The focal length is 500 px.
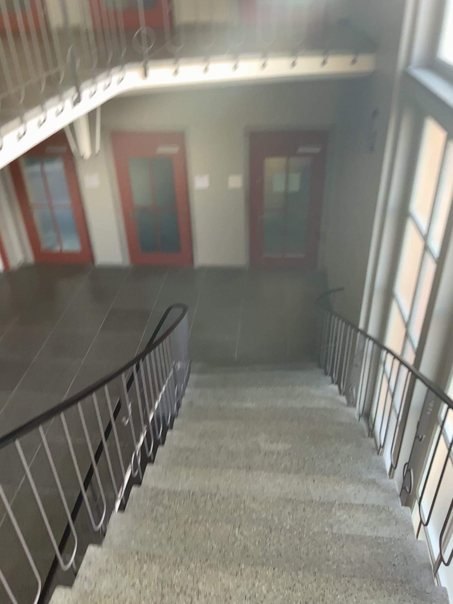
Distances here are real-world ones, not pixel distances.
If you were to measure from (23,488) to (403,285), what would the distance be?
3257mm

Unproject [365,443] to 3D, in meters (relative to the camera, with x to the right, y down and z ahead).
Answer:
(1.06, 1.10, 3.87)

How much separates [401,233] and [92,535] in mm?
3520

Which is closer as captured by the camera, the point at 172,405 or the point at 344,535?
the point at 344,535

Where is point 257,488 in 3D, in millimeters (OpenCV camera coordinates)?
(185, 1172, 3131)

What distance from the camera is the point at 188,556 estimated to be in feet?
7.66

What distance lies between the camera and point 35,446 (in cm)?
191

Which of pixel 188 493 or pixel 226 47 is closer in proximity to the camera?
pixel 188 493

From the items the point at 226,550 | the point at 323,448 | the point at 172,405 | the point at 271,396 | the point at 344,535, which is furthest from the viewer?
the point at 271,396

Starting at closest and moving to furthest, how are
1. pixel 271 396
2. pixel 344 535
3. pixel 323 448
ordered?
pixel 344 535, pixel 323 448, pixel 271 396

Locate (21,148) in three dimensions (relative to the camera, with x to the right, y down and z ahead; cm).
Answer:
(-126, -93, 307)

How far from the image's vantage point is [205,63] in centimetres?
466

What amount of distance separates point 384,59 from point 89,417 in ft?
12.9

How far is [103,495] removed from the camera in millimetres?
2561

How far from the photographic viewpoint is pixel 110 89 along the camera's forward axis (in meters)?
4.24

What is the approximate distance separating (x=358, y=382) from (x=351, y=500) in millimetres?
1619

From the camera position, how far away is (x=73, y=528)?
2227mm

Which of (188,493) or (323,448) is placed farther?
(323,448)

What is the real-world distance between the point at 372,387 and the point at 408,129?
2144 millimetres

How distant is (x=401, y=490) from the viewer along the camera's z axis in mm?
2971

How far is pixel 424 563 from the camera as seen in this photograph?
2404 millimetres

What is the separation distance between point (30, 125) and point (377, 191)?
9.85 ft

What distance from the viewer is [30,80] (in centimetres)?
307
